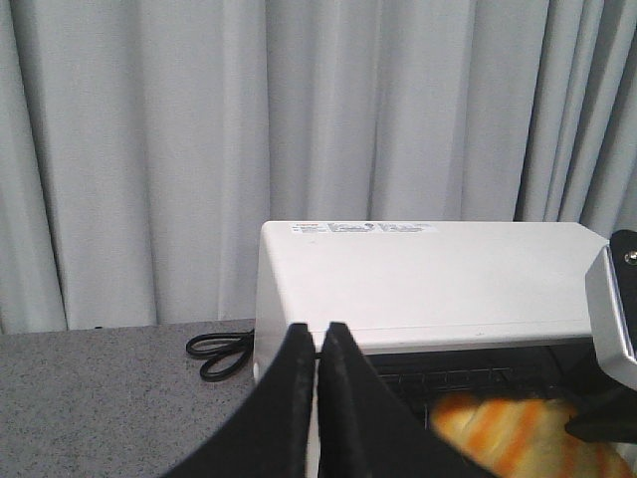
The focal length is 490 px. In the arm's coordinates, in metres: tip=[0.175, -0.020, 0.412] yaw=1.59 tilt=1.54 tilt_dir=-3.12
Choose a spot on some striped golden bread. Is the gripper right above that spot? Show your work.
Striped golden bread: at (516, 438)
Spot straight below the gripper: below the image
Gap right in the image ≈ 0.142 m
Gap up in the image ≈ 0.168 m
Image right, in the arm's axes = (cos(yaw), sin(yaw)) = (cos(1.59), sin(1.59)) = (-0.019, 1.000)
Image up, in the arm's axes = (-sin(yaw), cos(yaw)) = (-1.000, -0.019)
Move = gap right × image right + gap up × image up = 0.142 × (-0.019, 1.000) + 0.168 × (-1.000, -0.019) = (-0.171, 0.139) m
Goal = tip + move = (0.175, -0.020) + (-0.171, 0.139) = (0.004, 0.119) m
Length of the move = √((-0.171)² + 0.139²) = 0.220 m
Lined up (within 0.02 m)? 0.220 ≥ 0.02, so no
